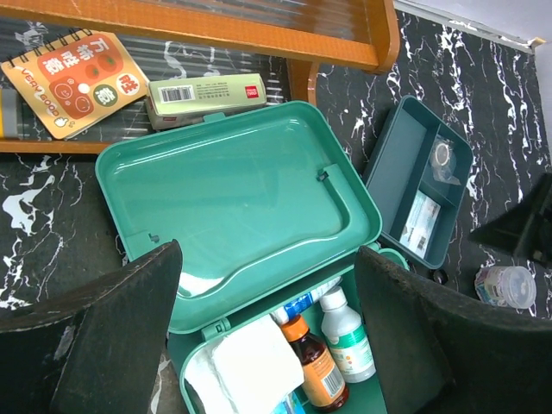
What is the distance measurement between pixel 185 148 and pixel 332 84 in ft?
0.856

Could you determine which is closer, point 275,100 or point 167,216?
point 167,216

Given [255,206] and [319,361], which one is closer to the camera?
[255,206]

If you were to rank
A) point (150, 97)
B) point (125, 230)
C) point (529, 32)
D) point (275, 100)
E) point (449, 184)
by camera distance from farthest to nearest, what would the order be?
point (529, 32)
point (449, 184)
point (275, 100)
point (150, 97)
point (125, 230)

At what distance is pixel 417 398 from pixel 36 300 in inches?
12.83

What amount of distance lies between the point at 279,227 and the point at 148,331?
0.199 m

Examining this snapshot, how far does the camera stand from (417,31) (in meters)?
0.554

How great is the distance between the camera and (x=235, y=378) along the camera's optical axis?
0.923ft

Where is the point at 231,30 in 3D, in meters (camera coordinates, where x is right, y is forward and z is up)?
(-0.027, 0.234, 0.124)

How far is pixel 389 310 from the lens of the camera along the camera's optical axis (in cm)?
10.5

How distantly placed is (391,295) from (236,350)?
220 millimetres

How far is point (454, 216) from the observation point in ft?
1.591

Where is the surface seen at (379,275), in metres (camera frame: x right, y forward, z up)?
(0.037, 0.113, -0.022)

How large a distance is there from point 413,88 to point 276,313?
1.354 feet

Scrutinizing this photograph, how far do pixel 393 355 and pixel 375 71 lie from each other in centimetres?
25.8

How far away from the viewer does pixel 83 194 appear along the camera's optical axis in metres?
0.325

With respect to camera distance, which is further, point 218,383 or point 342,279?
point 342,279

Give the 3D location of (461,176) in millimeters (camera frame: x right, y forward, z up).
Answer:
(292, 512, 50)

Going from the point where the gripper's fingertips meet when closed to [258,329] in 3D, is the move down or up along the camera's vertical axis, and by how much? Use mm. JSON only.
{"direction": "down", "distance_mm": 92}

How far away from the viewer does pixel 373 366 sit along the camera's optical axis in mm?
367

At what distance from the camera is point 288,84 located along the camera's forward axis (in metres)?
0.436

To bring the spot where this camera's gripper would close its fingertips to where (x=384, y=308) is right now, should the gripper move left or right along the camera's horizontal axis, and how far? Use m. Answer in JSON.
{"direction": "right", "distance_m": 0.039}

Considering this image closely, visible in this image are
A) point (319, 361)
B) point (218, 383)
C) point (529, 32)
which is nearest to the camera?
point (218, 383)

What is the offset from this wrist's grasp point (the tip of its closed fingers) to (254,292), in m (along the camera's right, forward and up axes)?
(-0.010, 0.114, -0.046)

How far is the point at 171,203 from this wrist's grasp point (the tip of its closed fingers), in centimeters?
15.6

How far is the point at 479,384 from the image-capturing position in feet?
0.200

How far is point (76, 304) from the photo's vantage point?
0.081 metres
